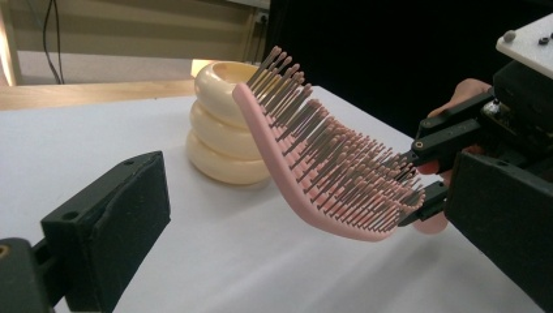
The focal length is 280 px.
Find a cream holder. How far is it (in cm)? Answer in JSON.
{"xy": [223, 154], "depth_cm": 26.8}
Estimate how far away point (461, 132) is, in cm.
19.9
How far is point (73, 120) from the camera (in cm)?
30.4
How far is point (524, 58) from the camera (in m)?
0.156
